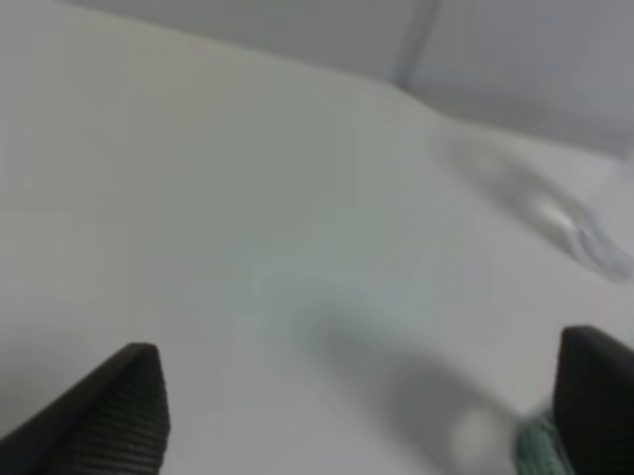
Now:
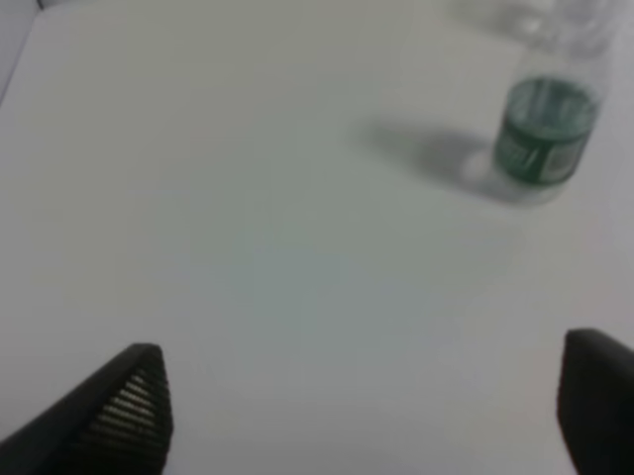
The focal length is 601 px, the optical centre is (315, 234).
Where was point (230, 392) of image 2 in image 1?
out of view
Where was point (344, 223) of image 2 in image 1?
[186, 458]
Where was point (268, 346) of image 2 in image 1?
out of view
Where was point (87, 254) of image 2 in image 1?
out of view
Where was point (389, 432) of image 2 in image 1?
out of view
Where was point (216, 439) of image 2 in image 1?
out of view
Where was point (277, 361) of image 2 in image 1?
out of view
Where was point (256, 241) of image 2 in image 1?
out of view
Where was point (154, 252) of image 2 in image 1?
out of view
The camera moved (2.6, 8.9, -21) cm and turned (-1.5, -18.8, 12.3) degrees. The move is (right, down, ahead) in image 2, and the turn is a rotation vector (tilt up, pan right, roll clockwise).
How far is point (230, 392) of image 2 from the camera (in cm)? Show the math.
Match in image 1: out of view, so can't triangulate
Estimated depth: about 36.5 cm
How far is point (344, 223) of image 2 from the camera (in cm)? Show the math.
Match in image 1: (186, 458)
Lens distortion: small
With the camera's turn undone = (186, 458) rotated by (1.5, 18.8, -12.3) degrees = (433, 441)
Parallax in y = 441 - 223 = 218 px
Pixels from centre = 441 - 234 = 207 px
Depth = (focal length * move down - pixels from centre * move ahead) / parallax = (601 * 8.9 - 207 * (-21)) / 218 = (5348.9 - (-4347)) / 218 = 9695.9 / 218 = 44.5 cm
